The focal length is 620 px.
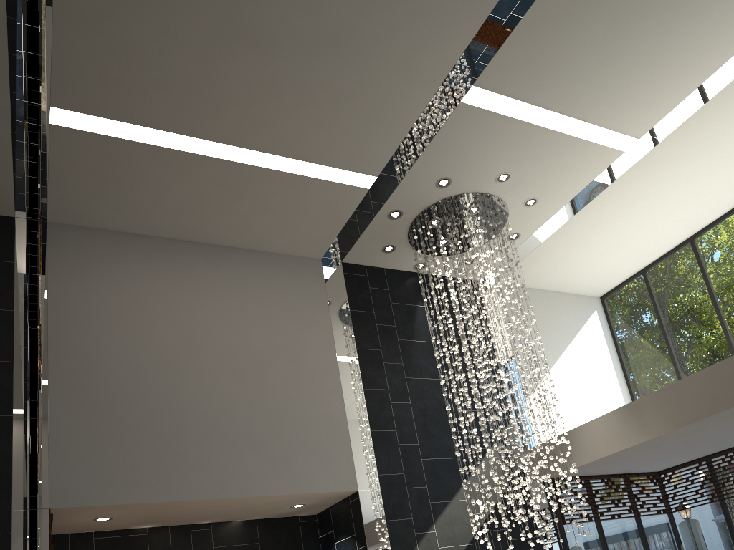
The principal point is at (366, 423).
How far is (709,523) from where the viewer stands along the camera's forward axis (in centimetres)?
893

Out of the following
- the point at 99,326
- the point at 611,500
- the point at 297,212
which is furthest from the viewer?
the point at 611,500

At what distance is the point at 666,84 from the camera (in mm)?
6190

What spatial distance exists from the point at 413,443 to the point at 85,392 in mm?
3815

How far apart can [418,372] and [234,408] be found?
2.60m

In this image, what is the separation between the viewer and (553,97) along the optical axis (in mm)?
6122

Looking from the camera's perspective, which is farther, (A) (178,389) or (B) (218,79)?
(A) (178,389)

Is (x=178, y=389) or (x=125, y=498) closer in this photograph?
(x=125, y=498)

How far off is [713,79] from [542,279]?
12.3 feet

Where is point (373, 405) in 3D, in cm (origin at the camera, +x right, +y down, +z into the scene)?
(9, -22, 772)

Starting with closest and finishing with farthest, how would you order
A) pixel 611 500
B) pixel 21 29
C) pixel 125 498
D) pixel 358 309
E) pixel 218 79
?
pixel 21 29 < pixel 218 79 < pixel 125 498 < pixel 358 309 < pixel 611 500

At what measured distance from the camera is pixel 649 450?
7797mm

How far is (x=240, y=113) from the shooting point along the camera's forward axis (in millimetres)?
5684

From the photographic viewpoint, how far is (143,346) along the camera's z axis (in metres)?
6.64

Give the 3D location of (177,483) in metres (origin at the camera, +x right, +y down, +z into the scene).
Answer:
(-1.93, 0.62, 6.30)

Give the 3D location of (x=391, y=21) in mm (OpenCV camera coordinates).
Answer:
(202, -3288, 5047)

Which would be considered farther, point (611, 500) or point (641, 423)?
point (611, 500)

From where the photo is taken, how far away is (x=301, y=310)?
772cm

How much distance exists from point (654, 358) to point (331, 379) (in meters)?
5.42

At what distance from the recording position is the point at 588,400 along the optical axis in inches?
377

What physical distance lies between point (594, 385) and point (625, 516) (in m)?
2.10

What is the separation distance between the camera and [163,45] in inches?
194

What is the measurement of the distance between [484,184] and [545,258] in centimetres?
227
